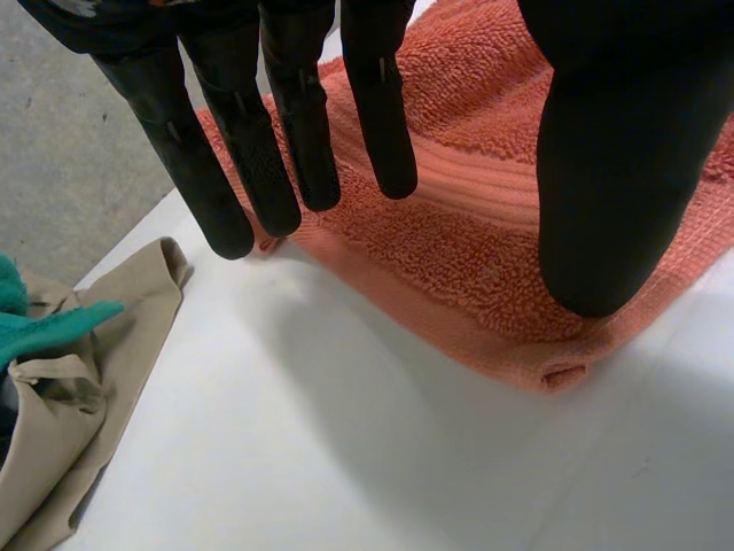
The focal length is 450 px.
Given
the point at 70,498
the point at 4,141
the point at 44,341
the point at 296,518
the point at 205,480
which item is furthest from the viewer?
the point at 4,141

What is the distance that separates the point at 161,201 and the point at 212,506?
0.461 metres

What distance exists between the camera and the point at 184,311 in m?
0.246

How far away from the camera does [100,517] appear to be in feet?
0.558

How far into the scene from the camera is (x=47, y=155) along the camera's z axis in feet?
1.522

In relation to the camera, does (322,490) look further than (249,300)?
No

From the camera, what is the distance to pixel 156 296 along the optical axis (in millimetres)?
262

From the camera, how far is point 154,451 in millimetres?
179

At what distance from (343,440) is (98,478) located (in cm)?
12.6

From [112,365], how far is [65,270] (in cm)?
32.6

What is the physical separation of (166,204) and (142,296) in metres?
0.257

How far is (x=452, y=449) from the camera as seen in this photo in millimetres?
113

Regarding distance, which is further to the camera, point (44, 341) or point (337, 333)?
point (44, 341)

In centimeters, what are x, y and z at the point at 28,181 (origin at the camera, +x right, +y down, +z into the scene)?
(-35.1, -10.1, 46.1)

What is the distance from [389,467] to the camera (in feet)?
0.387

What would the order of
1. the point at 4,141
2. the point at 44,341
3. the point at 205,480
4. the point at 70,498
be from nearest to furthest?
the point at 205,480, the point at 70,498, the point at 44,341, the point at 4,141

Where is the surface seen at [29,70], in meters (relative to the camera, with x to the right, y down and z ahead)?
(-0.334, -0.206, 0.440)

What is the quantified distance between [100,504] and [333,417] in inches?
4.40

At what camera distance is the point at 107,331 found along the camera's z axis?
0.277 meters

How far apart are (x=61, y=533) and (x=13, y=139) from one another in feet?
1.426

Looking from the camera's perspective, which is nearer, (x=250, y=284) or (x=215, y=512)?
(x=215, y=512)

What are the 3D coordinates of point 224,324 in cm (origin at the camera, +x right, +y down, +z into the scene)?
(-6.8, 2.1, 21.2)

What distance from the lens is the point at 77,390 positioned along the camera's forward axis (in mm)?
209
